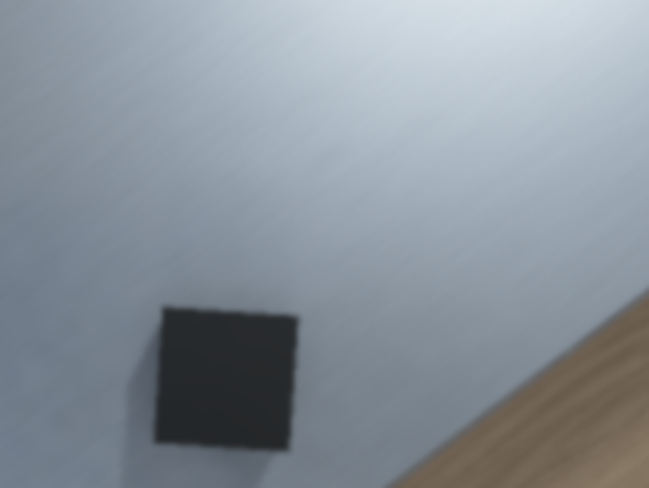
**What's the camera depth reading for the surface at <566, 299>?
A) 9.6 inches
B) 17.2 inches**
A)

**depth of the surface at <557, 20>
A) 5.0 inches
B) 9.8 inches**
B)

**How far off is the cube at pixel <225, 380> from whoever took this picture?
A) 8.2 inches
B) 5.6 inches
C) 12.1 inches**
A)

**how far is the cube at pixel <225, 380> from the surface at <91, 1> in real life
A) 2.2 inches
B) 1.4 inches
C) 3.5 inches**
C)

**Give me the range from the camera to the surface at <82, 156>.
A) 2.3 inches
B) 9.3 inches
C) 4.6 inches
D) 18.8 inches**
B)

**how far away is the surface at <557, 20> from the surface at <82, 156>
A) 4.2 inches
B) 7.1 inches
C) 20.7 inches
D) 12.1 inches**
A)

**How far does the camera sit from the surface at <433, 365>?
A) 9.4 inches
B) 5.0 inches
C) 2.6 inches
D) 18.0 inches**
A)

**How far does the surface at <91, 1> lie from the point of view of this shot?
A) 3.1 inches
B) 1.8 inches
C) 9.4 inches
D) 5.4 inches**
C)

